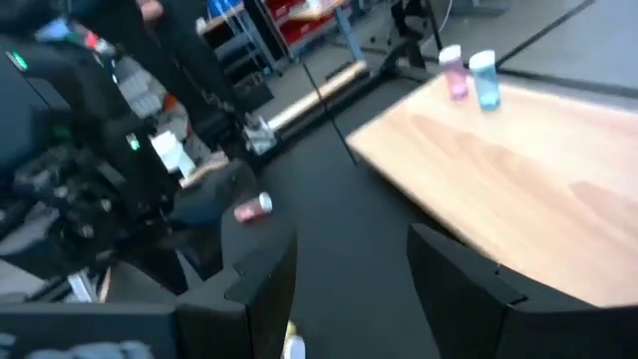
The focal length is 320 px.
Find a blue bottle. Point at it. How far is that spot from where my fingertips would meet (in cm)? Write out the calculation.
Where the fingertips would meet: at (351, 236), depth: about 10.9 cm
Blue bottle: at (485, 78), depth: about 37.2 cm
Forward = object depth - fingertip depth = 37.2 - 10.9 = 26.3 cm
Right of the fingertips: about 18.2 cm
Down from the fingertips: about -13.8 cm
Distance = sqrt(forward^2 + right^2 + down^2) = sqrt(26.3^2 + 18.2^2 + (-13.8)^2) = 34.8 cm
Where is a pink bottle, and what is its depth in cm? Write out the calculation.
Position in the image: (453, 73)
Opposite edges: (448, 47), (458, 99)
Apparent span = sqrt((458 - 448)^2 + (99 - 47)^2) = 53 px
Physical span: about 7.0 cm
Distance from the camera = focal length * physical span / apparent span = 320 * 7.0 / 53 = 42.3 cm
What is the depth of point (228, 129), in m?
0.63
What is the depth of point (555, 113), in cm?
33.5
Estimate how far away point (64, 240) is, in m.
0.18
